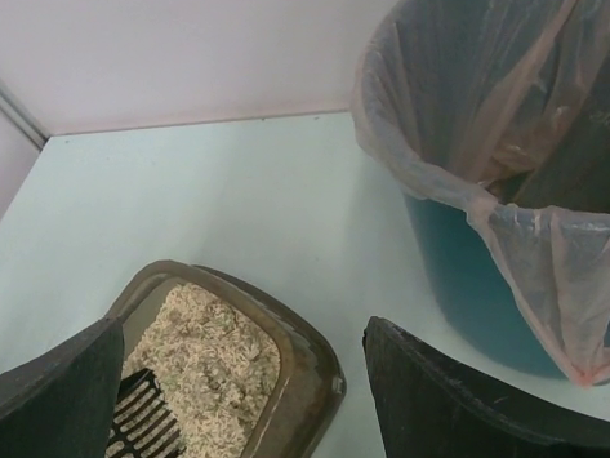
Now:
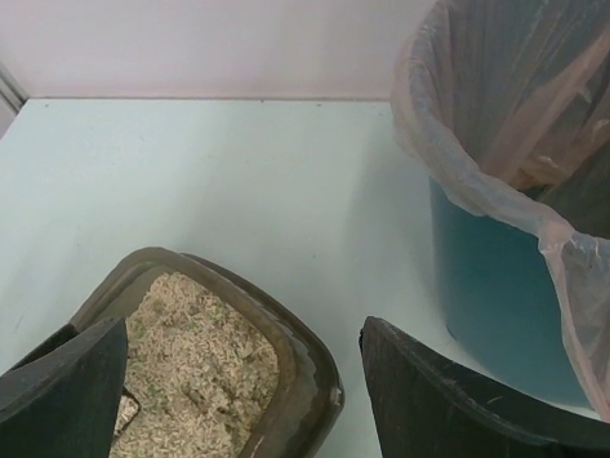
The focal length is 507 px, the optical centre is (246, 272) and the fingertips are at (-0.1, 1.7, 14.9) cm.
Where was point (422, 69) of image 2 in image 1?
[372, 77]
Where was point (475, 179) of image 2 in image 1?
[415, 168]
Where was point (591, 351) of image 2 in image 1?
[546, 316]
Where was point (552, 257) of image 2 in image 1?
[481, 228]
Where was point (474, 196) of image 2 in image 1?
[416, 182]
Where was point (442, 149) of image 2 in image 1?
[388, 144]
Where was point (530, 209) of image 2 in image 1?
[461, 188]
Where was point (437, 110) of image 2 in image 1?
[390, 111]
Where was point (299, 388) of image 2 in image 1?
[304, 381]
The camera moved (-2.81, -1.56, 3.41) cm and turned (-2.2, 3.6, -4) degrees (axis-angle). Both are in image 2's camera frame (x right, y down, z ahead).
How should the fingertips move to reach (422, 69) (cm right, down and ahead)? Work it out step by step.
In image 1: (372, 77)
Lens distortion: small
Without the rotation = (372, 77) rotated by (2.2, -3.6, 4) degrees = (354, 66)
Disparity in x = 354 - 422 = -68 px
Pixels from centre = 354 - 246 = 108 px
Depth = (focal length * move right - pixels from centre * move ahead) / disparity = (507 * (-2.81) - 108 * 3.41) / (-68) = (-1424.67 - 368.28) / (-68) = -1792.95 / (-68) = 26.4 cm
Right of the camera ≈ 9.2 cm
Down from the camera ≈ -10.7 cm
Offset = (right, down, depth) - fingertips = (9.2, -10.7, 26.4) - (-0.1, 1.7, 14.9) = (9.3, -12.4, 11.5) cm
Between the fingers? no
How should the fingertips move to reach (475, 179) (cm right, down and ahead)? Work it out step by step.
In image 1: (415, 168)
Lens distortion: small
Without the rotation = (415, 168) rotated by (2.2, -3.6, 4) degrees = (389, 161)
Disparity in x = 389 - 475 = -86 px
Pixels from centre = 389 - 246 = 143 px
Depth = (focal length * move right - pixels from centre * move ahead) / disparity = (507 * (-2.81) - 143 * 3.41) / (-86) = (-1424.67 - 487.63) / (-86) = -1912.3 / (-86) = 22.2 cm
Right of the camera = (x - centre x) * depth / focal length = (475 - 246) * 22.2 / 507 = 10.0 cm
Down from the camera = (y - centre y) * depth / focal length = (179 - 272) * 22.2 / 507 = -4.1 cm
Offset = (right, down, depth) - fingertips = (10.0, -4.1, 22.2) - (-0.1, 1.7, 14.9) = (10.1, -5.8, 7.3) cm
Between the fingers? no
